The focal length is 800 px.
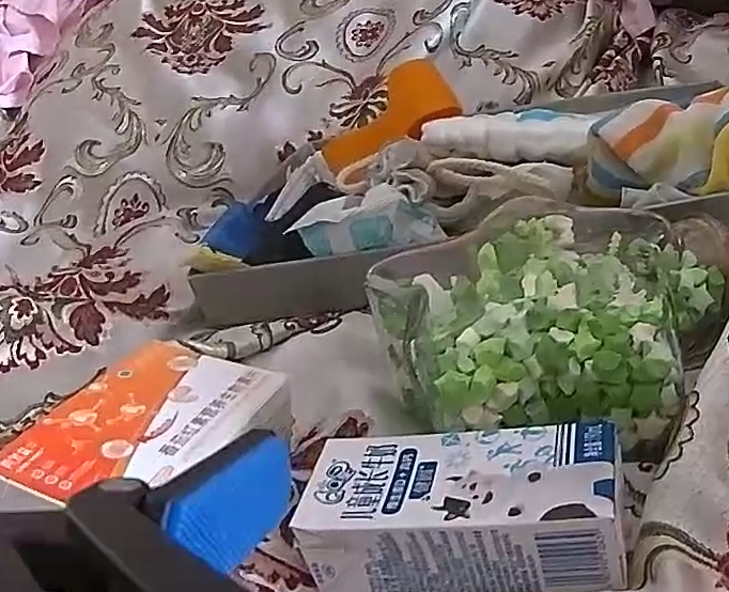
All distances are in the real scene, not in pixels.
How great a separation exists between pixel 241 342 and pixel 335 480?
0.551 feet

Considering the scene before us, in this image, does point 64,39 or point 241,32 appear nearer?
point 241,32

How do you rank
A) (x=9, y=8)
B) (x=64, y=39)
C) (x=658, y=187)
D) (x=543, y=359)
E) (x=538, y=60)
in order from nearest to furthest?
(x=543, y=359)
(x=658, y=187)
(x=538, y=60)
(x=64, y=39)
(x=9, y=8)

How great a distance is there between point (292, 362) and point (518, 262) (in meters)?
0.132

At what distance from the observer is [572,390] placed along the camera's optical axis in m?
0.294

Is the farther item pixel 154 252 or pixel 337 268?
pixel 154 252

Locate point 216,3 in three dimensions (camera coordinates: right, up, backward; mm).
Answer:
(-175, 316, -831)

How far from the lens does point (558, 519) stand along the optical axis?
0.767 feet

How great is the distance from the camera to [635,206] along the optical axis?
385mm

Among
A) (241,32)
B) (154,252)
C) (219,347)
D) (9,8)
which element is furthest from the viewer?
(9,8)

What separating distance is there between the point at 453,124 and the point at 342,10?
1.311ft

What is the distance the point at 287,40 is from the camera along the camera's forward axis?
30.55 inches

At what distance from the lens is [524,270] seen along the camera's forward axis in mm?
345

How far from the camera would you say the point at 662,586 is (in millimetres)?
225

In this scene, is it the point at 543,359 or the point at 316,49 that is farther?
the point at 316,49

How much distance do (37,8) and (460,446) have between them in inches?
39.30

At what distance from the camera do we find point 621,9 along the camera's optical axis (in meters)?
0.772

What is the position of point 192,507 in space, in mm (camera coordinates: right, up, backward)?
(-24, -28, -103)

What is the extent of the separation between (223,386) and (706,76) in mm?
538

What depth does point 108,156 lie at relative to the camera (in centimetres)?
69.1

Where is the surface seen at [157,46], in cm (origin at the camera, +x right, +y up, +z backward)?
(-22.9, 25.7, -79.8)

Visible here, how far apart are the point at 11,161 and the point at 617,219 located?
1.961 feet

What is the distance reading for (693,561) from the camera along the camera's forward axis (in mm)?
228
